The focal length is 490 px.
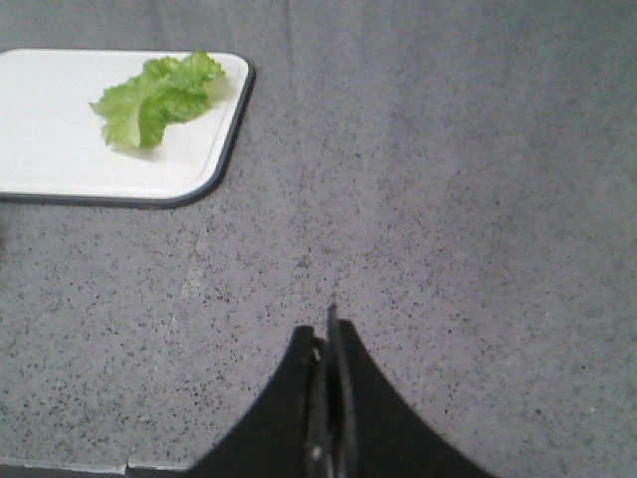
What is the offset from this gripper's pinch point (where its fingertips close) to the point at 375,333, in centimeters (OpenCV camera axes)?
(3.7, 3.7, 20.6)

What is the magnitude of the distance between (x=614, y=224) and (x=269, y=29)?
44.1 centimetres

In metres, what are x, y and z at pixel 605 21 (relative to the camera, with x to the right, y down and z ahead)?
(0.353, -0.250, 0.600)

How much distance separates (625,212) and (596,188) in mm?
30

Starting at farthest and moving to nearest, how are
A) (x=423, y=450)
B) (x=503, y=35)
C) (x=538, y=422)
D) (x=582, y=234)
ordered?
(x=503, y=35), (x=582, y=234), (x=538, y=422), (x=423, y=450)

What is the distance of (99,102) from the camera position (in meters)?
0.48

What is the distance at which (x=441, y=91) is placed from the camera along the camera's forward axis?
1.666ft

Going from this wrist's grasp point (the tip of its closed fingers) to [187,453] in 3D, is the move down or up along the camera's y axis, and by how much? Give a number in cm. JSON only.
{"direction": "down", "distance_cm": 9.4}

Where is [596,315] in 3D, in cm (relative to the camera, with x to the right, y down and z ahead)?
(18.6, 5.8, 32.7)

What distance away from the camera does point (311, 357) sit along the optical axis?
9.5 cm

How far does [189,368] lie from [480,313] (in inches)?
7.61

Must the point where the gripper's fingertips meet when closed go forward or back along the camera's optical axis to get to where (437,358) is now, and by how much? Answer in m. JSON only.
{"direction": "forward", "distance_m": 0.193}

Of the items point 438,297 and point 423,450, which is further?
point 438,297

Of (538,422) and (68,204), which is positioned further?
(68,204)

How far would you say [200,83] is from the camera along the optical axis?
1.540ft

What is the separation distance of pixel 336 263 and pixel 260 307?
6.5 cm

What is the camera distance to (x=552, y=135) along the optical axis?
1.485ft

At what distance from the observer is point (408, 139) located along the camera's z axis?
45.4cm

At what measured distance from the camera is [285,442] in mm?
69

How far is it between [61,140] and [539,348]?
1.424 feet

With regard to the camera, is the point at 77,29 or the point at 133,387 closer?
the point at 133,387

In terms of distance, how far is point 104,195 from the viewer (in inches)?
15.96

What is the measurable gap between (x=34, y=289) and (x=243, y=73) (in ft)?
0.98

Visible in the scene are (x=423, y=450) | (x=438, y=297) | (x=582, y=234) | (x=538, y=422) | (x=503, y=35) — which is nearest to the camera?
(x=423, y=450)

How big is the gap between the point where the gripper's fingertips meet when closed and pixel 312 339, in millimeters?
14

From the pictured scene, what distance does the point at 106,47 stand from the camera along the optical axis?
0.58m

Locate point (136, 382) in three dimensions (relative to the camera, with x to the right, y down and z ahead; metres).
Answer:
(-0.110, 0.096, 0.305)
